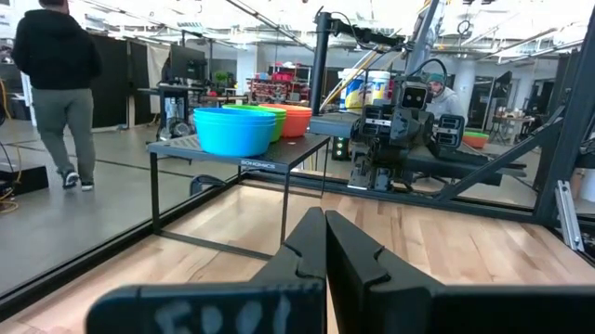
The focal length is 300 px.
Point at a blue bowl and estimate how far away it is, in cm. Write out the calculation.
Pixel: (230, 139)
Edges: (199, 139), (270, 138)
Apparent size = √((270 − 199)² + (139 − 138)²) = 71 px
Real size ≈ 10.4 cm
Distance = focal length × real size ÷ apparent size = 300 × 10.4 ÷ 71 = 43.9 cm
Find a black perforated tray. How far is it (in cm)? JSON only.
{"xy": [288, 152], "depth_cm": 50.4}
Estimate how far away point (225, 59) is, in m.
4.70
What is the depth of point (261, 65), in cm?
464.2
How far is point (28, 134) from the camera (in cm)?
354.6
